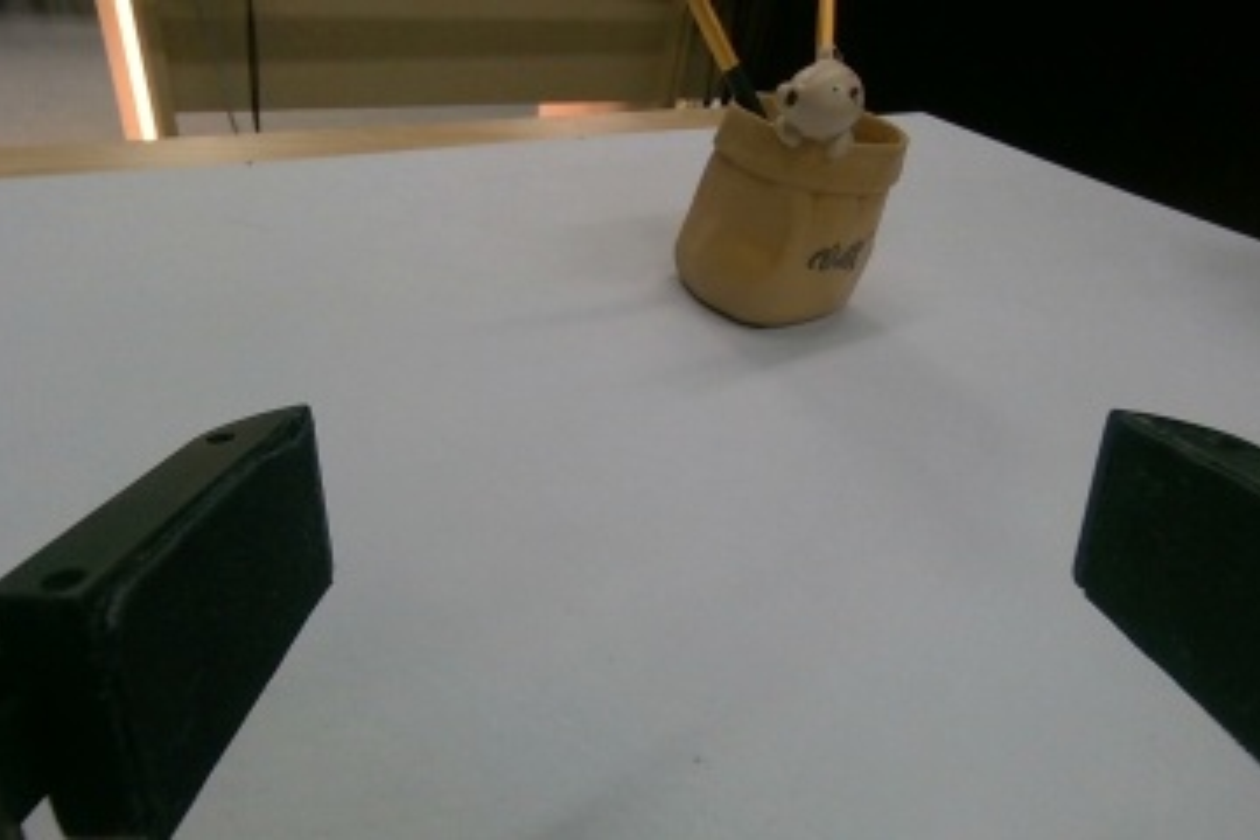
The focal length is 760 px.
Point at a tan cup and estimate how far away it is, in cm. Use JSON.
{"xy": [775, 243], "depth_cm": 29.3}
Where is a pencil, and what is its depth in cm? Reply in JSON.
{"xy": [729, 68], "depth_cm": 29.1}
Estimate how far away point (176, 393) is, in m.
0.226
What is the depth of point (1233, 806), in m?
0.172
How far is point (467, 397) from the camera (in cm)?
24.8
